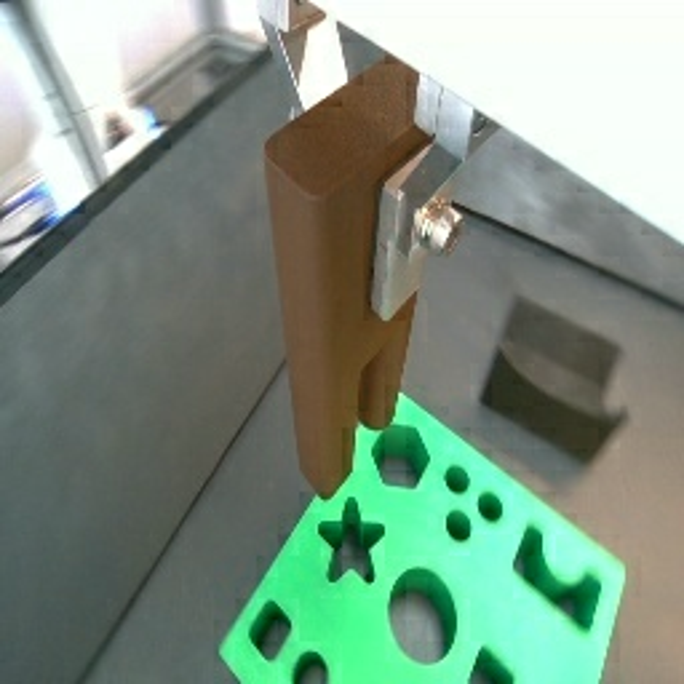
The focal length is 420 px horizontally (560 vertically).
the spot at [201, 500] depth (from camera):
42.0 cm
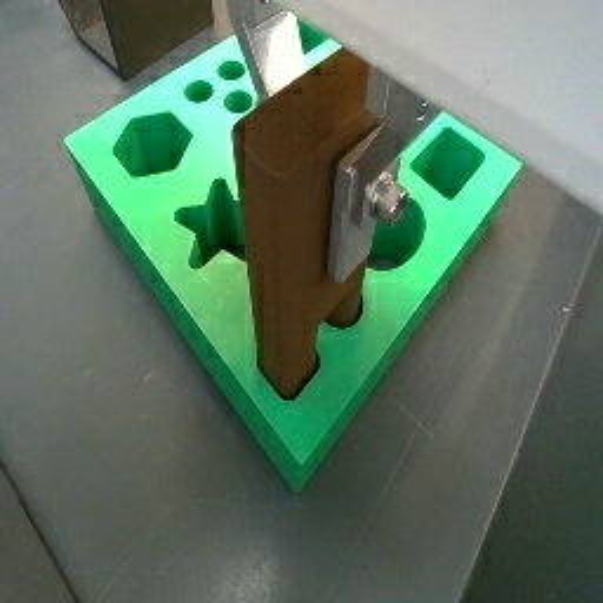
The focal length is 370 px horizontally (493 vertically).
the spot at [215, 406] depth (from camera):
23.4 cm
